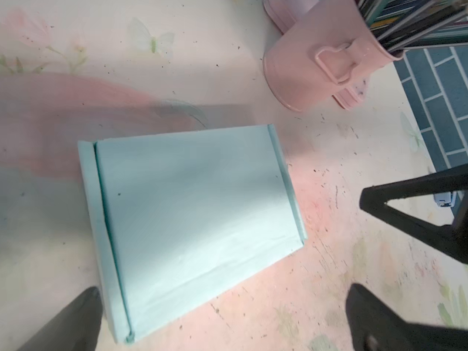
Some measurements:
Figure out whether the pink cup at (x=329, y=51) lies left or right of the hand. right
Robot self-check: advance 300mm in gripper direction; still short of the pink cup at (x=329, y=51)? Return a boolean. False
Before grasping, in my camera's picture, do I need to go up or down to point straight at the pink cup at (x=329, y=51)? up
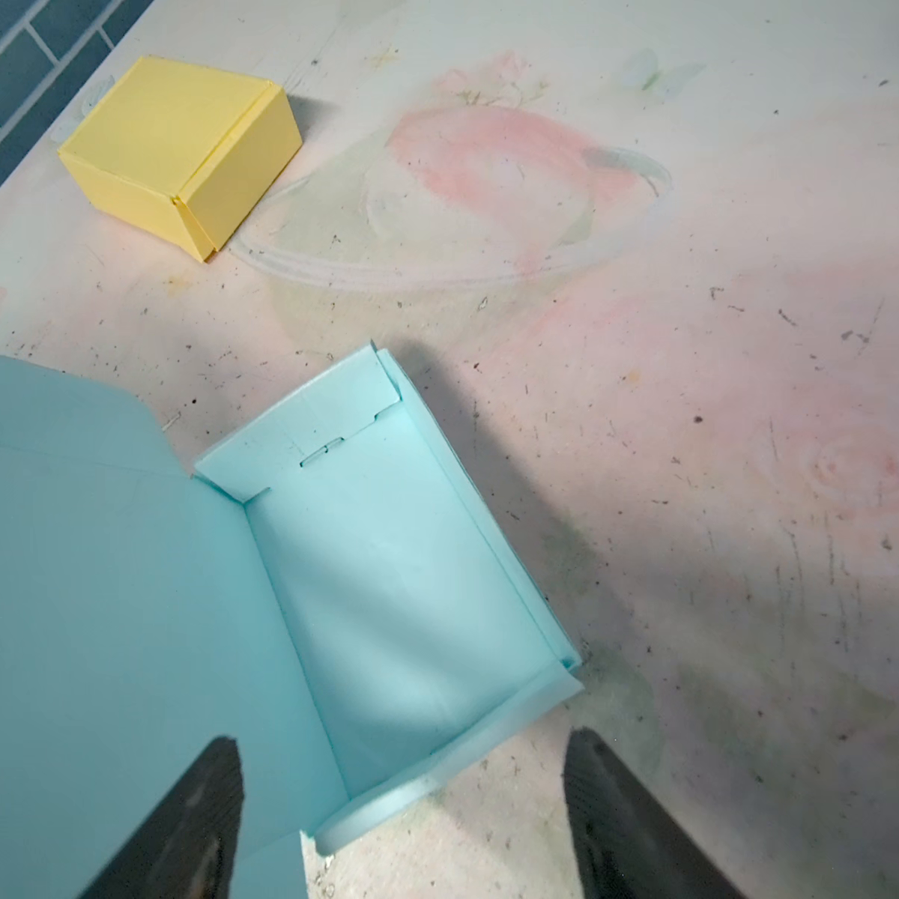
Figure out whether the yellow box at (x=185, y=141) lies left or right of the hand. left
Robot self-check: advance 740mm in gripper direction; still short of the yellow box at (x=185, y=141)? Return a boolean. False
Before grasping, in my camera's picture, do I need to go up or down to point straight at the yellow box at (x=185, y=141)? up
